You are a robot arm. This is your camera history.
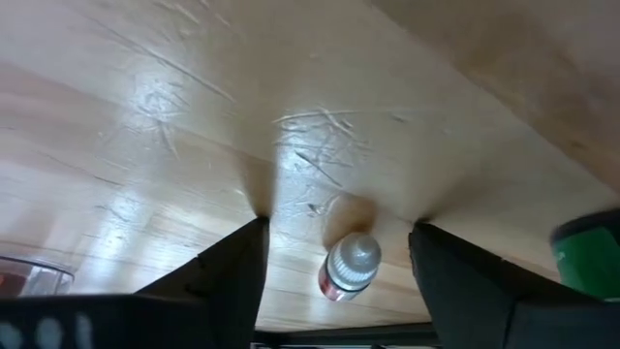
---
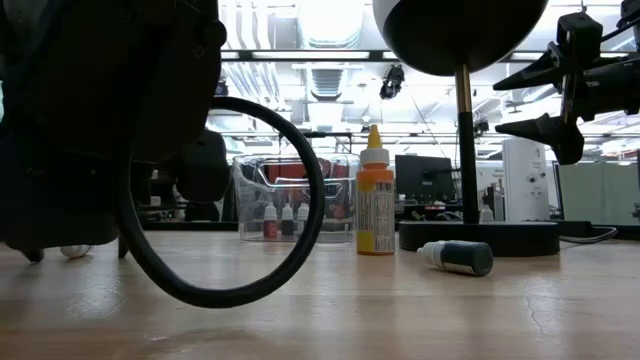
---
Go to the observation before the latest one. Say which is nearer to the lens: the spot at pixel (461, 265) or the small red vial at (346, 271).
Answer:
the spot at pixel (461, 265)
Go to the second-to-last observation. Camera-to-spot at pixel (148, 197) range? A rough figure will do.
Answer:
~4 inches
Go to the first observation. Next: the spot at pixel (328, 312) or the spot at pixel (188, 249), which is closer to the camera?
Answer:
the spot at pixel (188, 249)
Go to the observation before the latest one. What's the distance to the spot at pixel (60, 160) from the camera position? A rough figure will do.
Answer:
~3 inches
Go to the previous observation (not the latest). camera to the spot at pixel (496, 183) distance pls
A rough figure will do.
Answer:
~3 inches
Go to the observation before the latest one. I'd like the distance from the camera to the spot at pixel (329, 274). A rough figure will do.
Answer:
~4 inches
